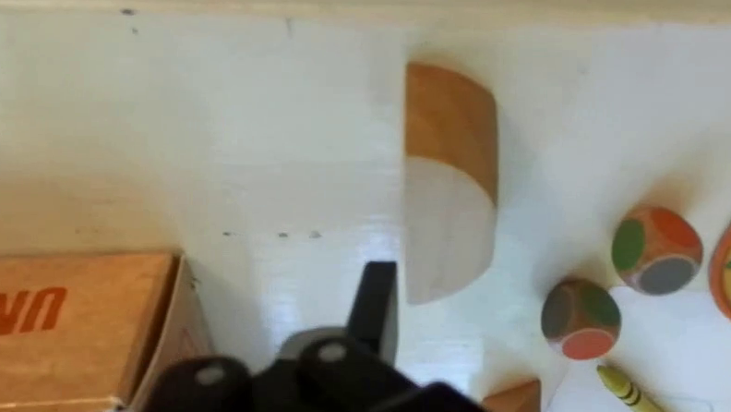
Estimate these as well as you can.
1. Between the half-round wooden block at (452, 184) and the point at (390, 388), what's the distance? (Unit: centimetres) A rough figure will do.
7 cm
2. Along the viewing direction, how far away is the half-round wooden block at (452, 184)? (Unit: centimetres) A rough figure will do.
16 cm
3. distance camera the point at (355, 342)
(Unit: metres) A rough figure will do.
0.12 m
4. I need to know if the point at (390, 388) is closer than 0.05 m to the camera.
No
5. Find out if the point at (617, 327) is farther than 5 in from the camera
Yes
